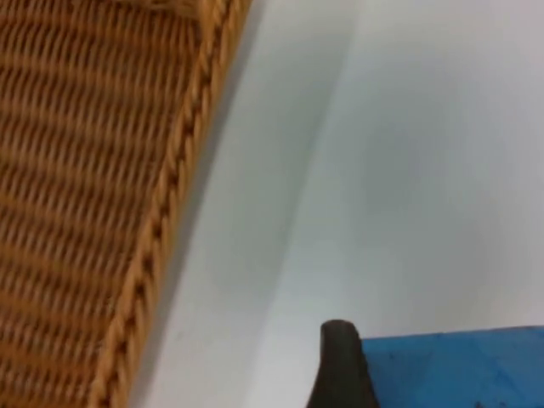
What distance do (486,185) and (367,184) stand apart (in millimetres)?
63

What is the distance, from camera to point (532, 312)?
27.1cm

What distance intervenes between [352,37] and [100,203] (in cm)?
16.8

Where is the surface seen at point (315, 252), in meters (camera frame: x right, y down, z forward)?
(0.024, 0.019, 0.281)

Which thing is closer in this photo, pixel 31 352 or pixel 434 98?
pixel 31 352

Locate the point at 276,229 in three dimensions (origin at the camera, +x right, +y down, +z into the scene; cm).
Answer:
(0.3, 0.6, 28.4)

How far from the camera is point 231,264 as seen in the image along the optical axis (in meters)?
0.282

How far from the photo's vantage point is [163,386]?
0.276m

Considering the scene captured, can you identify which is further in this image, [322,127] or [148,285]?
[322,127]

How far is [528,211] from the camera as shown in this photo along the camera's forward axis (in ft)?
0.913

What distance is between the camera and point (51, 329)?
26.9 centimetres

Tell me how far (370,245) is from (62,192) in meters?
0.167

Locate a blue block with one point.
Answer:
(450, 370)

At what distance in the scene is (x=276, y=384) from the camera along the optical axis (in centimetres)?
27.3

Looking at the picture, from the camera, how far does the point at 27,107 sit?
284mm

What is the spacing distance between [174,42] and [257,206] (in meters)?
0.100

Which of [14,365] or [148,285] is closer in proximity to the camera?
[148,285]

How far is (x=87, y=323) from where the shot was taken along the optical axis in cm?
27.0
